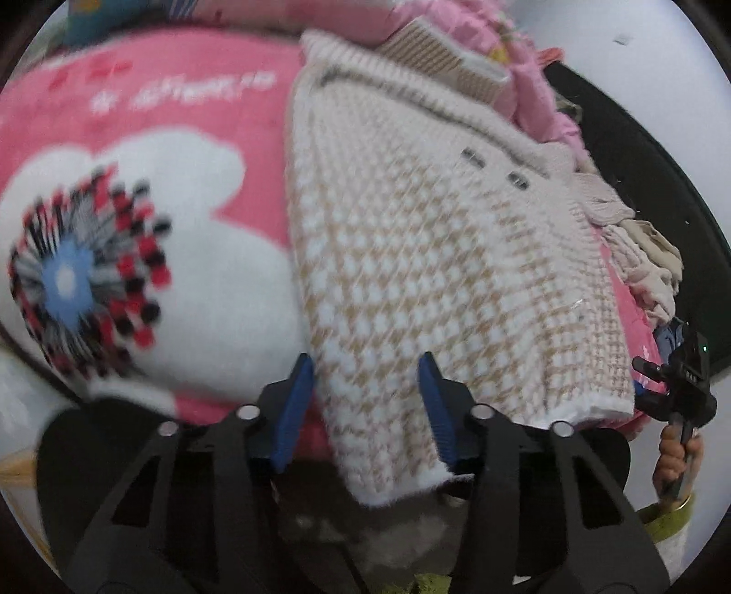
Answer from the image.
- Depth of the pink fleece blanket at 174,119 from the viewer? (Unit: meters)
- Somewhere near 0.126 m.
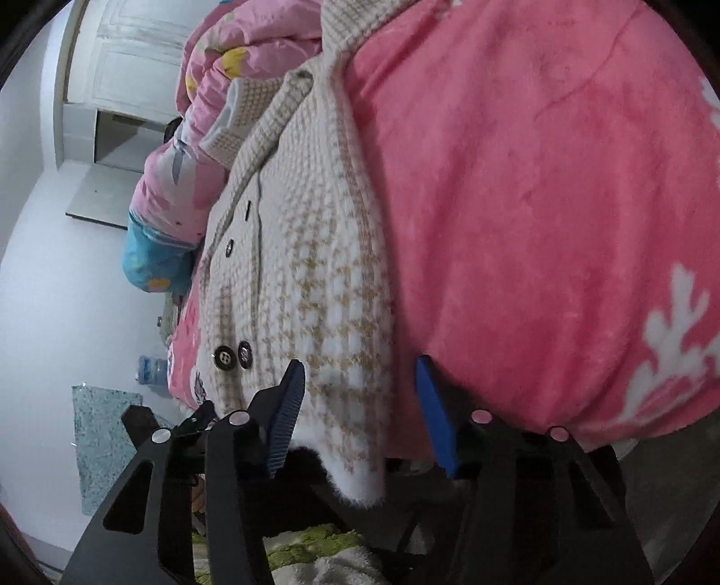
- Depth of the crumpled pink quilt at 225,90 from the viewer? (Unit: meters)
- Somewhere near 0.404 m.
